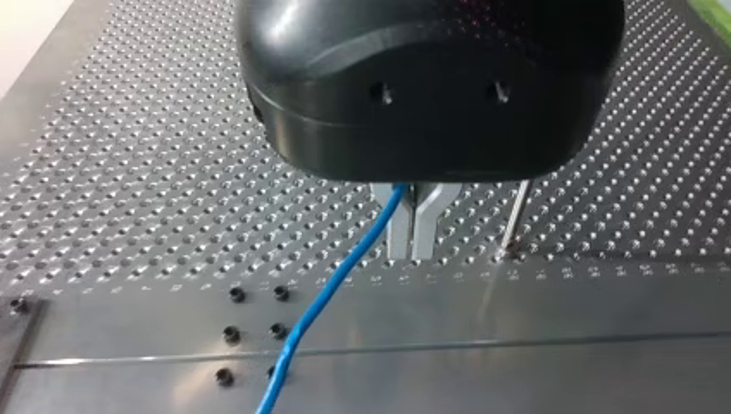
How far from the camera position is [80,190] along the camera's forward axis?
43.1 cm

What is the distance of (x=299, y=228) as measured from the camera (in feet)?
1.340

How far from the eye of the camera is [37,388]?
0.314 metres

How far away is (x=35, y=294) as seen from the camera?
36.0 centimetres

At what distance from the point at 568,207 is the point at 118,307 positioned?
1.142ft

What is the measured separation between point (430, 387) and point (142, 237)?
9.47 inches

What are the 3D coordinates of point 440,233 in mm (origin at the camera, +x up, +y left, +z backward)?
(-8, -54, -408)

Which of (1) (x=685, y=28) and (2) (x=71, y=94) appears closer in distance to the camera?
(2) (x=71, y=94)

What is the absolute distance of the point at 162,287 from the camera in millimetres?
367

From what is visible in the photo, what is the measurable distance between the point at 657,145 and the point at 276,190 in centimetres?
35.2

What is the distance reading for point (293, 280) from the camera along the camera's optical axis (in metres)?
0.374

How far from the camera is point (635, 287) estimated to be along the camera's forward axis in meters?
0.377

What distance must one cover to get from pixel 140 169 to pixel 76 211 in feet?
0.201

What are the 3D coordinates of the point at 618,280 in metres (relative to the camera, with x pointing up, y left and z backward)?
(-0.041, -0.179, -0.381)

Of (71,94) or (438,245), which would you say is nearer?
(438,245)

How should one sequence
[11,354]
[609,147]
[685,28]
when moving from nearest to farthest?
[11,354], [609,147], [685,28]

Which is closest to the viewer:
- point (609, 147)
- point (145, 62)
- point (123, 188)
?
point (123, 188)

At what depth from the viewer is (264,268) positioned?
0.380m

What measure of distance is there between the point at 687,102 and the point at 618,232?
222 mm

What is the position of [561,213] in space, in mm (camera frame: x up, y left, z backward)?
(8, -154, -426)

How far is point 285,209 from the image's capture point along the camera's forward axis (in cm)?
42.5

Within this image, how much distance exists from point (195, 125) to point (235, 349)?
0.817 ft

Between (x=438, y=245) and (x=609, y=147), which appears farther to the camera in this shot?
(x=609, y=147)
